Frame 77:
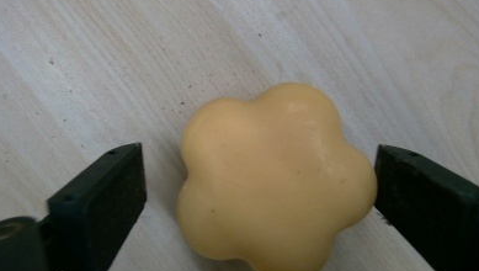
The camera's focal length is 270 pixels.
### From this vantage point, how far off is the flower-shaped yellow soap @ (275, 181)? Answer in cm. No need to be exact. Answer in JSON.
{"result_cm": 8}

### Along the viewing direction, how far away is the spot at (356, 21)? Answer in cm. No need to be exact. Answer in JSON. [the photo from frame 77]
{"result_cm": 12}

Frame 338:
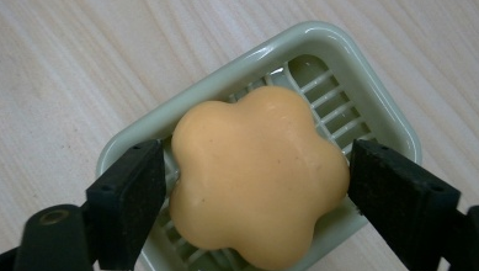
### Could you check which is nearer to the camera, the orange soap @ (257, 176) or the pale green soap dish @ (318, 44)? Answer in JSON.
{"result": "orange soap"}

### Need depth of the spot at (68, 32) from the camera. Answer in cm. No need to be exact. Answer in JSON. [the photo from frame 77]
{"result_cm": 11}

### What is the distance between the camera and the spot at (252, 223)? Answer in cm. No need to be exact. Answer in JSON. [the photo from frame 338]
{"result_cm": 7}

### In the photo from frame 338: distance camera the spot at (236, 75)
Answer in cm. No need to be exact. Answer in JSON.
{"result_cm": 11}

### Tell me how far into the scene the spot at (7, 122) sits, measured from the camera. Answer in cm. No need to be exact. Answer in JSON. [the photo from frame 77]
{"result_cm": 11}

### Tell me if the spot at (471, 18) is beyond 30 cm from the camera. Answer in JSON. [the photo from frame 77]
{"result": false}

